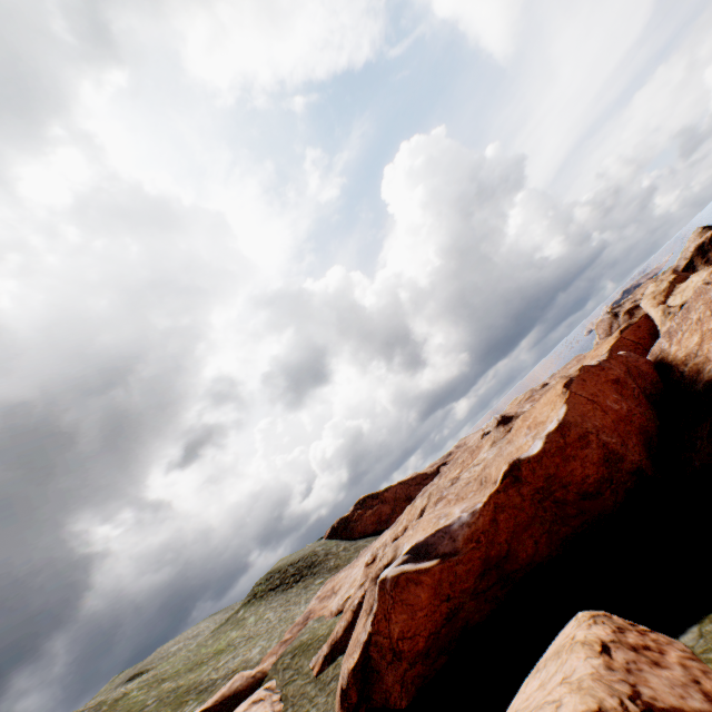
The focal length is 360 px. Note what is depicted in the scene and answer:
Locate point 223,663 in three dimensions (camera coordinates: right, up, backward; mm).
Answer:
(-13817, -31970, -37000)

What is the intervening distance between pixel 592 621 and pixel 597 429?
46.0 feet

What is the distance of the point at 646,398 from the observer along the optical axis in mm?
34312

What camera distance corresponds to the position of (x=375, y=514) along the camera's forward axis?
65.9 m

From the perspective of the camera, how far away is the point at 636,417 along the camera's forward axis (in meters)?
28.4

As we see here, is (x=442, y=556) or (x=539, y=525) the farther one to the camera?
(x=539, y=525)

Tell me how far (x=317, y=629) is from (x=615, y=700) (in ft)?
93.9

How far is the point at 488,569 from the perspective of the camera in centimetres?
2195

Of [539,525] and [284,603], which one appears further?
[284,603]

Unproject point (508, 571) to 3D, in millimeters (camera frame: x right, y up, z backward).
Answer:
(9648, -13577, -22453)

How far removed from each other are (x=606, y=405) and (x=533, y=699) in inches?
840

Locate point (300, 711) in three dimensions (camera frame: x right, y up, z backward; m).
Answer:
(-3.57, -23.06, -23.09)

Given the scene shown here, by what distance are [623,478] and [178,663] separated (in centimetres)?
5704

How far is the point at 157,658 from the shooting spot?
6750 cm

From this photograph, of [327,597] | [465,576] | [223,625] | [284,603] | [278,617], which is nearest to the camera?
[465,576]

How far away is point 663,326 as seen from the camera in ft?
149

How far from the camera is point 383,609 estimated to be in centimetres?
2031

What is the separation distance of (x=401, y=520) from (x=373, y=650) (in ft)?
53.0

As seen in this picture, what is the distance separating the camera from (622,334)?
50.3 m

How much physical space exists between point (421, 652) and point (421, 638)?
2.41ft

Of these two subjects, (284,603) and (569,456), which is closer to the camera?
(569,456)

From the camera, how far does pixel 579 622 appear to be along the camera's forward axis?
14.8 meters

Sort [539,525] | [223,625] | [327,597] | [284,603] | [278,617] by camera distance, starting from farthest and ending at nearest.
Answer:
[223,625] → [284,603] → [278,617] → [327,597] → [539,525]
